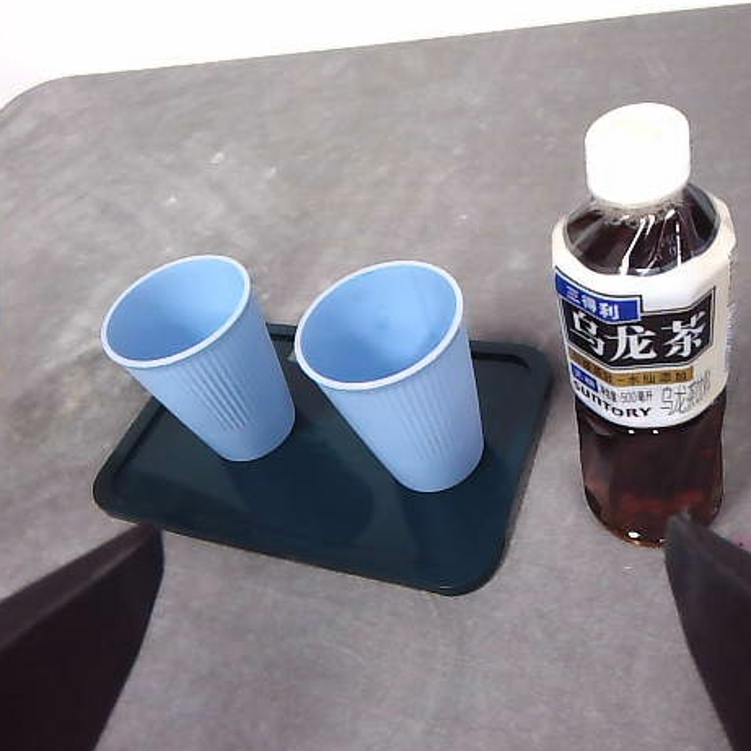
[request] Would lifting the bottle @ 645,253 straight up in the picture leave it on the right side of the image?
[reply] yes
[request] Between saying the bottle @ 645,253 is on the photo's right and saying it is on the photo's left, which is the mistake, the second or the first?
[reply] the second
